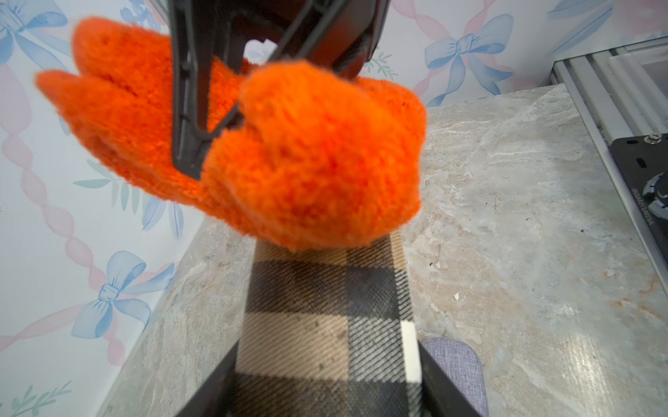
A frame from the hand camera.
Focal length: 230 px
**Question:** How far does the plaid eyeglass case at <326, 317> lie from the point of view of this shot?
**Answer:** 7.2 centimetres

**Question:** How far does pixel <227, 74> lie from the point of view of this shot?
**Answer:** 8.3 centimetres

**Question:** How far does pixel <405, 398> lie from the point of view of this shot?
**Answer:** 6.6 centimetres

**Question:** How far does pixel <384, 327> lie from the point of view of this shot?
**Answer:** 7.3 centimetres

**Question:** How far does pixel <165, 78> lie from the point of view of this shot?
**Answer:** 8.0 centimetres

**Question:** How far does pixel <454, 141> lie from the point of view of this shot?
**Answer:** 42.7 centimetres

